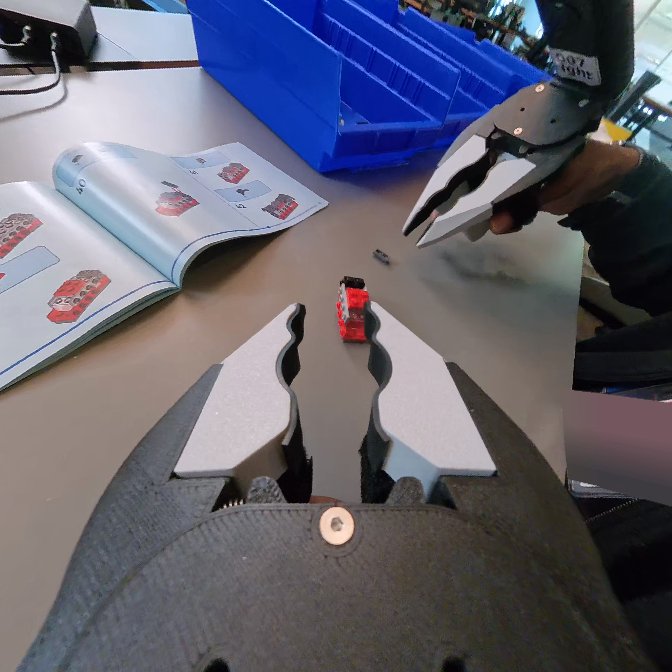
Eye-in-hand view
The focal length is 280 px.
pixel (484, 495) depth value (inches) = 2.3
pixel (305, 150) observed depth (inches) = 12.5
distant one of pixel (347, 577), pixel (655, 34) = pixel (655, 34)
